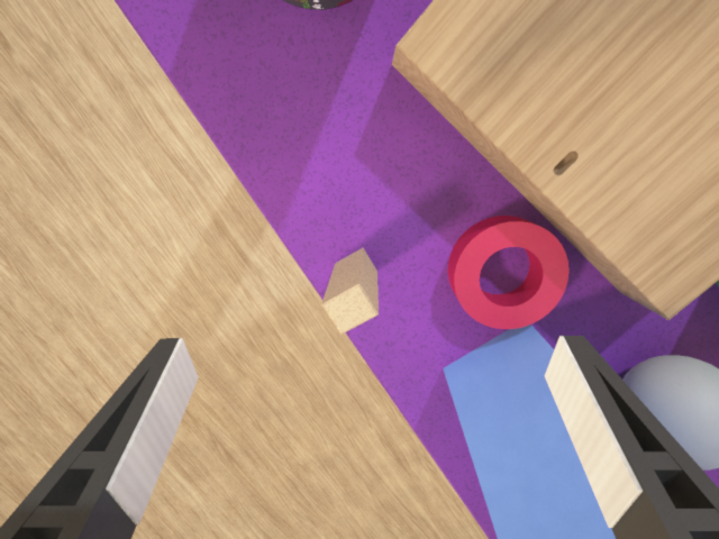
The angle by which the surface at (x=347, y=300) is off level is 1 degree.
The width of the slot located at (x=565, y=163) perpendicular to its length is 0.2 inches.
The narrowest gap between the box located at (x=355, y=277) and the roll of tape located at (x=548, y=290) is 1.5 inches.
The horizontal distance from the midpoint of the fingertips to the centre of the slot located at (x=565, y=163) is 3.6 inches.
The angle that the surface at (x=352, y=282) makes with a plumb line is 1 degree.
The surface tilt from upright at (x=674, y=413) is 40 degrees.
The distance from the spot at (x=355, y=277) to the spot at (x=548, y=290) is 4.1 inches.
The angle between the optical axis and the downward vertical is 16 degrees.
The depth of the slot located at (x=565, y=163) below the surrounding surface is 0.3 inches.
